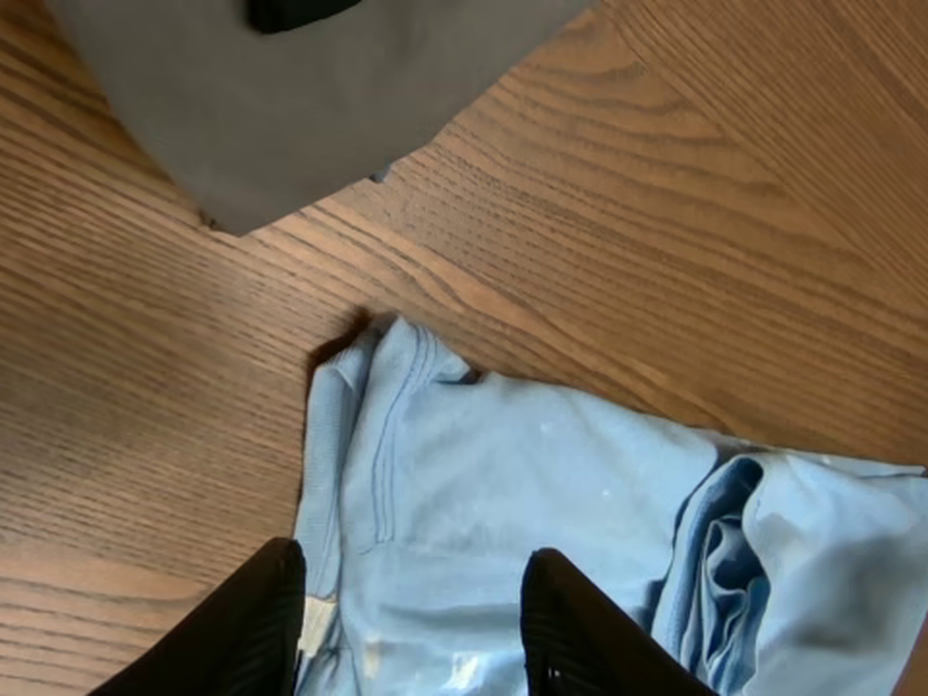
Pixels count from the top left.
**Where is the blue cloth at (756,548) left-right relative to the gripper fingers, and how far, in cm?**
About 19.1 centimeters right.

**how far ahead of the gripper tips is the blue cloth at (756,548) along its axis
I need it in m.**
0.196 meters.

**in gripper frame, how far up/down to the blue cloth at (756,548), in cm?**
You'd move 18.3 centimeters down.

